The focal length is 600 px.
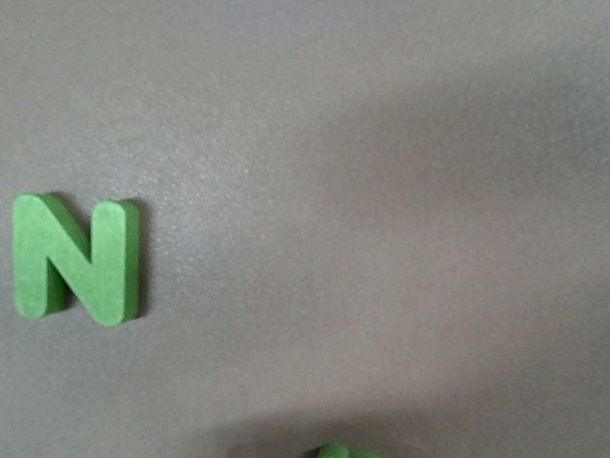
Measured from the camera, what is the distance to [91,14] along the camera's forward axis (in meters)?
0.155

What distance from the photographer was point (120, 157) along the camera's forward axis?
0.516ft

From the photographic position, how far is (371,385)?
151mm

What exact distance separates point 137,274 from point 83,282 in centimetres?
1.3

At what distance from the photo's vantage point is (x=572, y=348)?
142mm

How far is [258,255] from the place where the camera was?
153 millimetres

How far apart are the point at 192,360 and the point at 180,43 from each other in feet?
0.262

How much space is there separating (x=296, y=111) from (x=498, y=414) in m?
0.092

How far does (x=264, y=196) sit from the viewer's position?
152 mm

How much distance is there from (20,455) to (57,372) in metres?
0.028

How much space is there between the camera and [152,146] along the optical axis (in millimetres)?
156

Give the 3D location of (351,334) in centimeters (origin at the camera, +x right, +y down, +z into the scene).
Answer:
(1.2, 2.7, 15.1)

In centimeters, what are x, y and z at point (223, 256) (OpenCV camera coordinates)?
(-2.1, 0.7, 15.5)

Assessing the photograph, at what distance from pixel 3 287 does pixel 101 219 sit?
0.039 metres

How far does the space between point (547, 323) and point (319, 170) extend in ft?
0.226

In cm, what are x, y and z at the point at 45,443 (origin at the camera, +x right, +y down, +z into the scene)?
(-7.2, 6.0, 16.7)

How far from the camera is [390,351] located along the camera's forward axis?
0.491ft

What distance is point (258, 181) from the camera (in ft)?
0.498
